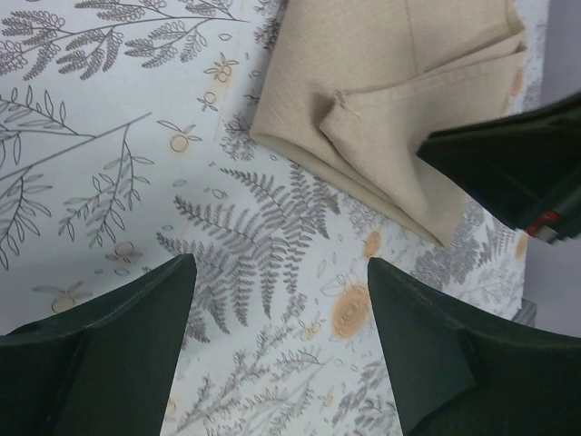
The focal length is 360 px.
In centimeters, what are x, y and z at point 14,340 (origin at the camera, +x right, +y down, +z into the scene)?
(-4.7, 2.1, 6.2)

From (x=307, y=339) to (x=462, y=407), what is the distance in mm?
193

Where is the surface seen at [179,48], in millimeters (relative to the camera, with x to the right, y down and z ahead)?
(-47, -79, 161)

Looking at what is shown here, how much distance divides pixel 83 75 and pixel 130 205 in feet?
0.184

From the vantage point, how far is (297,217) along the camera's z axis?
0.227 meters

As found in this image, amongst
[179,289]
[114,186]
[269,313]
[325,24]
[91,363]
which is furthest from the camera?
[269,313]

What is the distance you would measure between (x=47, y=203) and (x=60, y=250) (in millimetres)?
20

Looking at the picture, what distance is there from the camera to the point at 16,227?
0.137 metres

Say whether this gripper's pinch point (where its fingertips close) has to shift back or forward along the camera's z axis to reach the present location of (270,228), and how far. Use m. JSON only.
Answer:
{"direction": "forward", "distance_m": 0.066}

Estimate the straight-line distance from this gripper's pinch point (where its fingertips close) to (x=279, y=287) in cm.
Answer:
8.5

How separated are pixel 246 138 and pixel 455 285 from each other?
315 millimetres

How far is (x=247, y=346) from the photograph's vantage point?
224 mm

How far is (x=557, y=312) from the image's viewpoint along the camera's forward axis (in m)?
0.580

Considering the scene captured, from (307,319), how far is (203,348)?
0.263 feet

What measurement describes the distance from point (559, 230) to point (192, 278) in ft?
0.674

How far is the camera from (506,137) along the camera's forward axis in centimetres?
20.9

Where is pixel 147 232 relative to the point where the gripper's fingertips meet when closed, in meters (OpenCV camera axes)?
(-0.064, -0.012, 0.020)

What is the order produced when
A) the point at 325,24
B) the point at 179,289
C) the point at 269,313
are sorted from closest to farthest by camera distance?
1. the point at 179,289
2. the point at 325,24
3. the point at 269,313

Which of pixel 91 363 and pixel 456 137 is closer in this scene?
pixel 91 363

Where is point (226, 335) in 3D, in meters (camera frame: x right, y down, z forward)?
(-0.034, 0.068, 0.211)

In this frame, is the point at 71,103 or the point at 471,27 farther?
the point at 471,27

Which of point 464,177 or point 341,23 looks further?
point 464,177

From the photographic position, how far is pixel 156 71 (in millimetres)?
157

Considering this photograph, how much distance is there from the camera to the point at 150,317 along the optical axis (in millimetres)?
101

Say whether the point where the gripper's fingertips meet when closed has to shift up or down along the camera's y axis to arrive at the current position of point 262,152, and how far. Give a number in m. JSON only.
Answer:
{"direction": "up", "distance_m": 0.057}

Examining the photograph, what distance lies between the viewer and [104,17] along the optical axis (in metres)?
0.141

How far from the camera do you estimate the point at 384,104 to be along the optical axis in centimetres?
23.6
